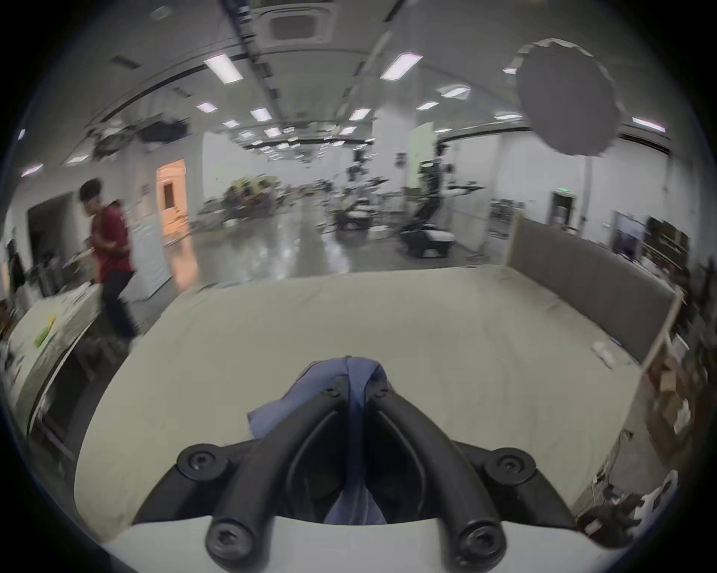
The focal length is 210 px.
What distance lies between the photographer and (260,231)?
4.358m

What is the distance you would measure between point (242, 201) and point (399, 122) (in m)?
5.188

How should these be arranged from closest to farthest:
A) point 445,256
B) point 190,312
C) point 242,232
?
point 190,312 → point 445,256 → point 242,232

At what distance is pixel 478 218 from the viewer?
2.675 m

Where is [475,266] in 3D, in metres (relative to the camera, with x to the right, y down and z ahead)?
(0.737, -0.133, 1.212)

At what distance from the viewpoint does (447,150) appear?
302.6cm

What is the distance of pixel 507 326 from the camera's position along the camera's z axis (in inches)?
25.76

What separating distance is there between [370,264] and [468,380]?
6.957 ft

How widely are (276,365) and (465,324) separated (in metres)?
0.620

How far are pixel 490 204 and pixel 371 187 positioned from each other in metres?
2.205

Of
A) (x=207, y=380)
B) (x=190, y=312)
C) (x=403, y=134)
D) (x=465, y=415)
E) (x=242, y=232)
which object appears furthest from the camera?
(x=403, y=134)

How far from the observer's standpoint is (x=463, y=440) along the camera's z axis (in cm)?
31.9

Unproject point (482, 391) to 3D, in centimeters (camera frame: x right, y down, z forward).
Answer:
(30.2, 25.6, 42.2)

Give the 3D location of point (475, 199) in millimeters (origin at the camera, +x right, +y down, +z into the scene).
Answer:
(1723, -1308, 2652)

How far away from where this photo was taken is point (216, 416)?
0.344 meters

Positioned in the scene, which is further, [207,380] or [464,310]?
[464,310]

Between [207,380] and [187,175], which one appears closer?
[207,380]

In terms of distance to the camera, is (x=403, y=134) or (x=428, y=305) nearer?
(x=428, y=305)

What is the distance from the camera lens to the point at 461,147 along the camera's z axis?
2705 millimetres

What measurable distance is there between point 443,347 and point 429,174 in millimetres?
2491

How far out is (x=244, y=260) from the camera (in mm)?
2682

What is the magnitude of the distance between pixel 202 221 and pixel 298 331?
670.3 centimetres

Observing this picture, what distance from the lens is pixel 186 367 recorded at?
45.2cm
